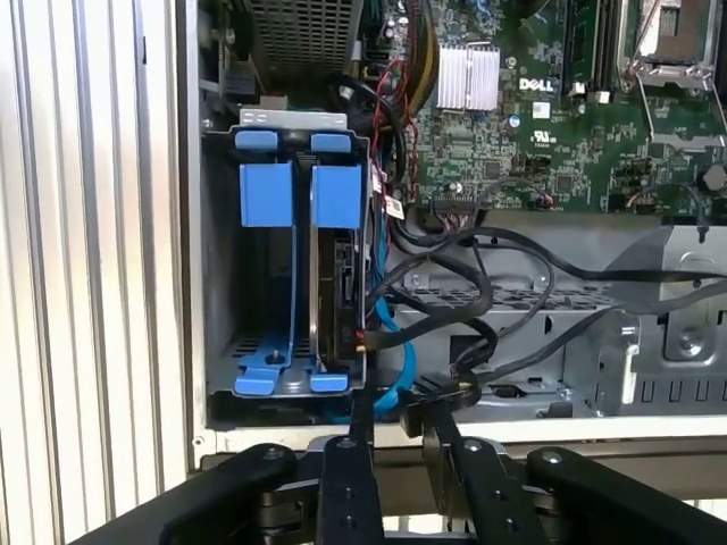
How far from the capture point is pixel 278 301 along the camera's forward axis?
33.4 centimetres

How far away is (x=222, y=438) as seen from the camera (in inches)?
7.27

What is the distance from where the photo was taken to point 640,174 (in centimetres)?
35.0

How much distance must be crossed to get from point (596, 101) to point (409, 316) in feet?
0.72

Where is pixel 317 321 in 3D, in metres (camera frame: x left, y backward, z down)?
(0.021, -0.205, 0.020)

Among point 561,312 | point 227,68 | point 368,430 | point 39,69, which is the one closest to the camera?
point 368,430

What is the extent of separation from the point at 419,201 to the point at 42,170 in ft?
0.88

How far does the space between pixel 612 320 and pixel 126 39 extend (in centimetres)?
35.6

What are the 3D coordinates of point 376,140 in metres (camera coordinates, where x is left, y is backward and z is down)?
(-0.008, -0.273, -0.084)

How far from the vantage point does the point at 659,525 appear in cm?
8.2

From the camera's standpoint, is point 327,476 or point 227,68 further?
point 227,68

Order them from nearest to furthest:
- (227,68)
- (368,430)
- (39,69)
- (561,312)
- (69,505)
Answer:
(368,430)
(227,68)
(561,312)
(39,69)
(69,505)

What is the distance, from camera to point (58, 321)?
1.049ft

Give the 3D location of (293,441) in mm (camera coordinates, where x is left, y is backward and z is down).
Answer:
(29, -188, 68)

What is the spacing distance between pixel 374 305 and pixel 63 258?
0.24m

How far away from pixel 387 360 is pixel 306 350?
0.05 meters

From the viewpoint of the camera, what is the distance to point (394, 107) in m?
0.27

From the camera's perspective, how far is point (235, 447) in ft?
0.61

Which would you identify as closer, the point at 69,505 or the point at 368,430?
the point at 368,430

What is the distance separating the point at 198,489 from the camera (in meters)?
0.10

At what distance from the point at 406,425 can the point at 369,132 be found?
0.18 m

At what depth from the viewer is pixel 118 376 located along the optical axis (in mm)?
328

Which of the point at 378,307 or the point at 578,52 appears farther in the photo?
the point at 578,52
